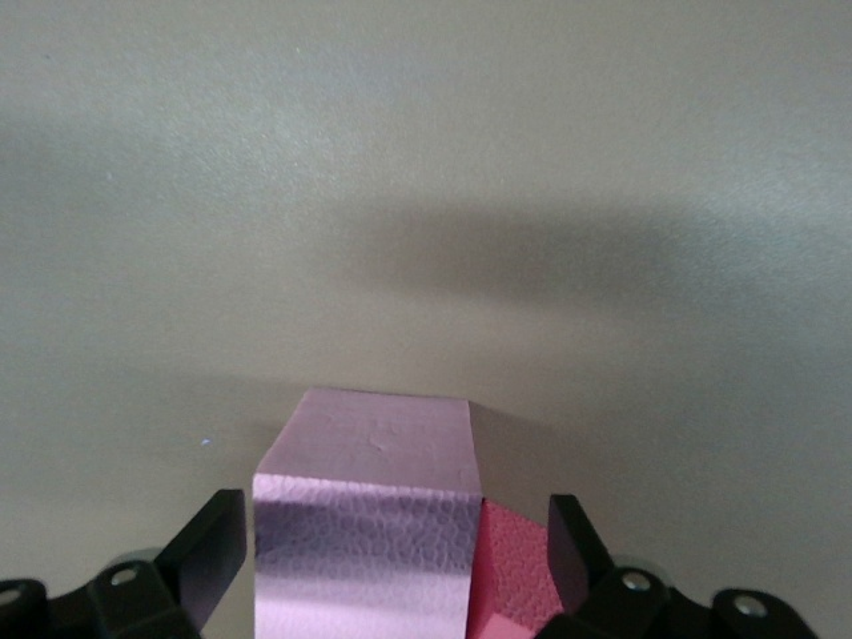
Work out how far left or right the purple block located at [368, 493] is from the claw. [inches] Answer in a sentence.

Measured left/right from the fingertips, the purple block located at [368, 493] sits 0.2 in left.

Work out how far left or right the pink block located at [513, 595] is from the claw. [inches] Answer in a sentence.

Measured left/right from the fingertips, the pink block located at [513, 595] sits 1.4 in right.

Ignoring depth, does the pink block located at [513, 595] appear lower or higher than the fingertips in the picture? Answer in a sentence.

The pink block located at [513, 595] is lower in the picture.

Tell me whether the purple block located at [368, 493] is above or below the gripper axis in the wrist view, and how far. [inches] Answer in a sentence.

Relative to where the jaws point in the wrist view, the purple block located at [368, 493] is 0.8 in up.

